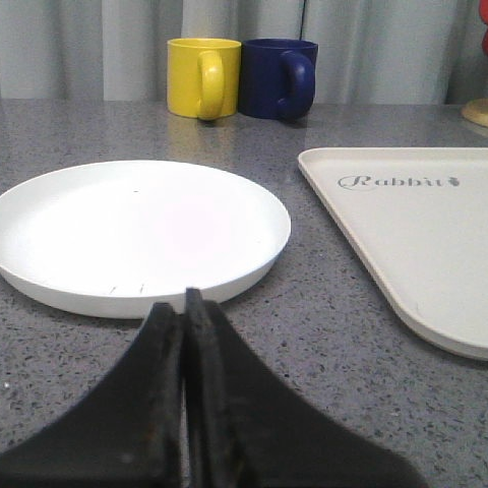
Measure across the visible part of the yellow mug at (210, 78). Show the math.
Actual size ≈ 8.2 cm
Edge pixels: (168, 77), (238, 79)
Apparent size = sqrt((238 - 168)^2 + (79 - 77)^2) = 70 px
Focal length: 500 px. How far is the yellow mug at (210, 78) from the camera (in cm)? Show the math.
Depth = focal length * actual size / apparent size = 500 * 8.2 / 70 = 58.6 cm
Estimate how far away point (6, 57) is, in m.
0.644
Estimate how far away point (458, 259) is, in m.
0.294
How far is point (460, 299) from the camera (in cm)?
25.8
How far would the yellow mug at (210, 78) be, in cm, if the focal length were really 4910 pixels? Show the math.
Depth = focal length * actual size / apparent size = 4910 * 8.2 / 70 = 575.2 cm
